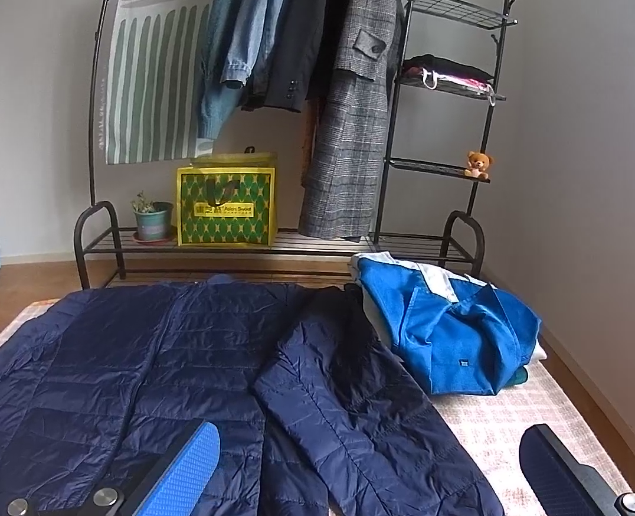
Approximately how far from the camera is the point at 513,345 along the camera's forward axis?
46.5cm

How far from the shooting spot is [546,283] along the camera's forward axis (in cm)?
128.7

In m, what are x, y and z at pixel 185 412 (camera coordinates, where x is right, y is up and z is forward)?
(-0.175, -0.189, 0.414)

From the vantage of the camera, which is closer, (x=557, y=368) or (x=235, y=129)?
(x=557, y=368)

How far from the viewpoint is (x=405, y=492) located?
1.083 feet

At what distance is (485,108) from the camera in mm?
1454

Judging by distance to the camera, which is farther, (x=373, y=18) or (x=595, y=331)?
(x=595, y=331)

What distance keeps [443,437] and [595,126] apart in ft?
4.20

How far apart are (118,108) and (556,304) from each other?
1797 mm

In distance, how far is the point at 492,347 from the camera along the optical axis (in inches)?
18.48

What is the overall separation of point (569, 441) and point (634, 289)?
29.71 inches

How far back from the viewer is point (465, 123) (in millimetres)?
1484

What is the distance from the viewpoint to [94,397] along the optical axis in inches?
16.64

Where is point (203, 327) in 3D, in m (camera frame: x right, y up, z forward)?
(-0.201, -0.114, 0.605)

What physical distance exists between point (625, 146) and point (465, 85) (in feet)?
1.91

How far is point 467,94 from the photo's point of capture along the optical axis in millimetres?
1059

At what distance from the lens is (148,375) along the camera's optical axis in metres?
0.47

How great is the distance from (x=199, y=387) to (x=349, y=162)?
775 mm

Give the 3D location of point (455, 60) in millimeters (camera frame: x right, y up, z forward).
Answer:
(577, 924, 1397)

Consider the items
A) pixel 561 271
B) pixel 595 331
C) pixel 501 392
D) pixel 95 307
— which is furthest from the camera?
pixel 561 271

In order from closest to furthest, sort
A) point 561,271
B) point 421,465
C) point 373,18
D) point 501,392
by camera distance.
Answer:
point 421,465 < point 501,392 < point 373,18 < point 561,271

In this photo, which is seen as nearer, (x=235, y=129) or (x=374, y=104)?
(x=374, y=104)

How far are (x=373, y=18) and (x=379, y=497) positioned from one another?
3.374 feet
